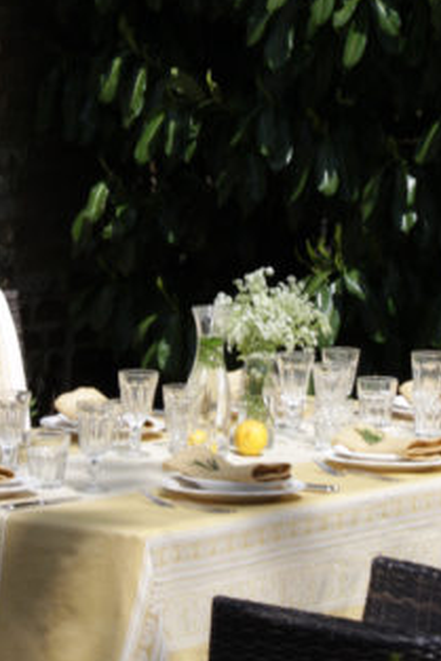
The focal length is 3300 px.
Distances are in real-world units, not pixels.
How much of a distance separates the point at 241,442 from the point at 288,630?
1.49 m

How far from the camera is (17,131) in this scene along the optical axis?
456 inches

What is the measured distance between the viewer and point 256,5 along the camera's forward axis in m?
9.94

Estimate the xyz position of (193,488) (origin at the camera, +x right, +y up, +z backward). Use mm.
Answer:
(-50, -286, -5994)

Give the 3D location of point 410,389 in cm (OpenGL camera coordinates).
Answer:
(41, -13, -711)

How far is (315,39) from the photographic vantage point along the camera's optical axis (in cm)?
984

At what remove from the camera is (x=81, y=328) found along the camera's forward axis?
11.6 m

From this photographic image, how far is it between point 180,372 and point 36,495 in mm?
4949

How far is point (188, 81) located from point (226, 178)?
0.35m

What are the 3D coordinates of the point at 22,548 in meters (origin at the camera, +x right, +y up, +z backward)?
(-0.34, -0.37, -5.66)

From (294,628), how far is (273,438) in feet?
6.05

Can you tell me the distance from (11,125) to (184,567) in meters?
6.06

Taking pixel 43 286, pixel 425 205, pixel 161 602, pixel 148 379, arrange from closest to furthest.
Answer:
pixel 161 602 < pixel 148 379 < pixel 425 205 < pixel 43 286

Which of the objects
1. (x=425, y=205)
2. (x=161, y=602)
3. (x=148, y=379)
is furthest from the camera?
(x=425, y=205)

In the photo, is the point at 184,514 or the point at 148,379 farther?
the point at 148,379

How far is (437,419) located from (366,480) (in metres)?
0.58

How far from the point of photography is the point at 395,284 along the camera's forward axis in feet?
32.5

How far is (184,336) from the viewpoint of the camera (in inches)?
425

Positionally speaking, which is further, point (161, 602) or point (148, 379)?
point (148, 379)

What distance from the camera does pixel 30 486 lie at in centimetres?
597

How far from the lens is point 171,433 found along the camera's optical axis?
6.66m

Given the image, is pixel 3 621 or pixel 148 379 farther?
pixel 148 379

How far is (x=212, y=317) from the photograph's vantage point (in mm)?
6917
